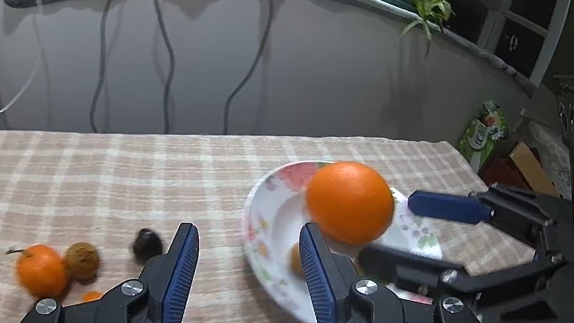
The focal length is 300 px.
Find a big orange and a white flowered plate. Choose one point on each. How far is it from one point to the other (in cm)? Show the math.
Big orange: pixel (350, 201), depth: about 21.2 cm
White flowered plate: pixel (275, 216), depth: about 23.5 cm
Gap across the image: about 5.7 cm
Depth gap = 23.5 - 21.2 = 2.3 cm
Straight-line distance = sqrt(gap across the image^2 + depth gap^2) = sqrt(5.7^2 + 2.3^2) = 6.1 cm
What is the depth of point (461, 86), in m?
0.637
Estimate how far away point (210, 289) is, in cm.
19.3
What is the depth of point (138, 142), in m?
0.303
